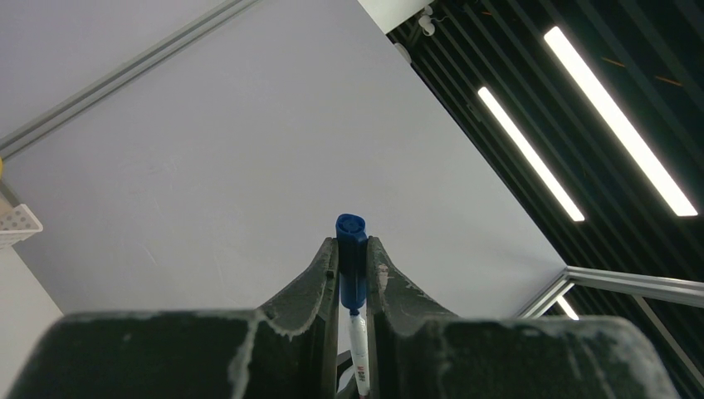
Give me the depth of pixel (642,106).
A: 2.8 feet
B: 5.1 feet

B

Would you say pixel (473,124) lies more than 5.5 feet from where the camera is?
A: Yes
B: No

A

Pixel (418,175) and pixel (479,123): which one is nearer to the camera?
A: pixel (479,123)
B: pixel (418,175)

B

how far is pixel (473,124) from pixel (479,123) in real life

0.2 feet.

